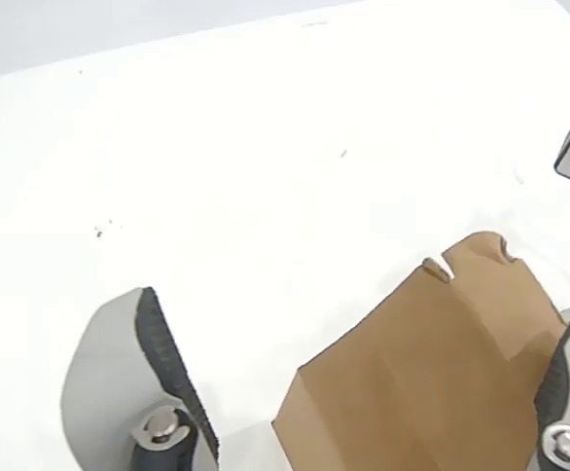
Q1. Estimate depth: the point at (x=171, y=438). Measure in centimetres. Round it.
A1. The point at (x=171, y=438) sits about 8 centimetres away.

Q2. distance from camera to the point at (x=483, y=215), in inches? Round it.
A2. About 14 inches from the camera.

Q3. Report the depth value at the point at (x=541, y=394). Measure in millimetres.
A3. That's 99 millimetres.

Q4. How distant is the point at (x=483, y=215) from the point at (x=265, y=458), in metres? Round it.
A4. Around 0.25 metres, point to point.

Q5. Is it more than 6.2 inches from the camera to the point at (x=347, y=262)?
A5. yes

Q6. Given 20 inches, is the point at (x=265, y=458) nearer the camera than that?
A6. yes

